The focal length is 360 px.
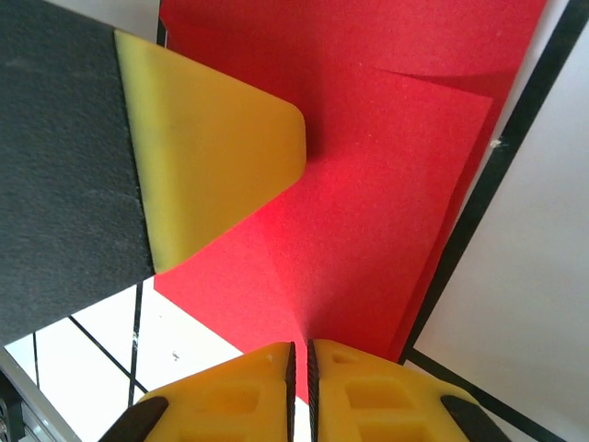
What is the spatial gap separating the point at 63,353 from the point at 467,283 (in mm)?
231

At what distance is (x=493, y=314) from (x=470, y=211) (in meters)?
0.023

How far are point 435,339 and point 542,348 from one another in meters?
0.021

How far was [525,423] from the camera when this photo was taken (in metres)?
0.079

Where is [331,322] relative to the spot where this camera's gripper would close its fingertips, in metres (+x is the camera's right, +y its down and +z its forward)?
(0.008, -0.007, 0.007)

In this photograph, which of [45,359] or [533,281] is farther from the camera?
[45,359]

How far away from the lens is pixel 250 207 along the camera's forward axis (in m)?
0.070

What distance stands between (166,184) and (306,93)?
0.047 meters

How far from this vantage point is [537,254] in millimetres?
70

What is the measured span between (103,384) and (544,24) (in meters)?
0.232

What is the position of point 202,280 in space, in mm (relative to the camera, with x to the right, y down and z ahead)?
(-32, 19, 126)

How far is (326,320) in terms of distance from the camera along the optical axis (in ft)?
0.331

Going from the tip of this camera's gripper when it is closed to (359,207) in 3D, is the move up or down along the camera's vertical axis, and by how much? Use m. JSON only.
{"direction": "up", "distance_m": 0.039}

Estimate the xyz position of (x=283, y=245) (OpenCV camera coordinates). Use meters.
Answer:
(-0.003, 0.006, 0.103)

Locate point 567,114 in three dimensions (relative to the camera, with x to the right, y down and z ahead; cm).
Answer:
(4.7, -1.9, 6.2)

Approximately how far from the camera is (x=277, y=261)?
10.5 centimetres

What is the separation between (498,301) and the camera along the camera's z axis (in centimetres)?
7.6

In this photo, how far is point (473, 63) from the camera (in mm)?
67

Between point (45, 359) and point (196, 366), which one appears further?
point (45, 359)

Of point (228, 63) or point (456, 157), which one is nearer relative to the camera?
point (456, 157)

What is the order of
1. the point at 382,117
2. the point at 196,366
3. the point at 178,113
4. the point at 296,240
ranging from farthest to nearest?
the point at 196,366 > the point at 296,240 > the point at 382,117 > the point at 178,113

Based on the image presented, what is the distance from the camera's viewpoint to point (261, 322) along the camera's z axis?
0.115 metres

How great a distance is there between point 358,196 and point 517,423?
0.062 meters

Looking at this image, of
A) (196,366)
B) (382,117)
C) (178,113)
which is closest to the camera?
(178,113)

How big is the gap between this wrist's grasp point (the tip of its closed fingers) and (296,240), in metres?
0.031

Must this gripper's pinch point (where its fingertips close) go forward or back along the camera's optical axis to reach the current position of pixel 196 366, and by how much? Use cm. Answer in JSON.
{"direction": "forward", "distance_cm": 4.9}

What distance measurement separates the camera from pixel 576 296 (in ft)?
0.223
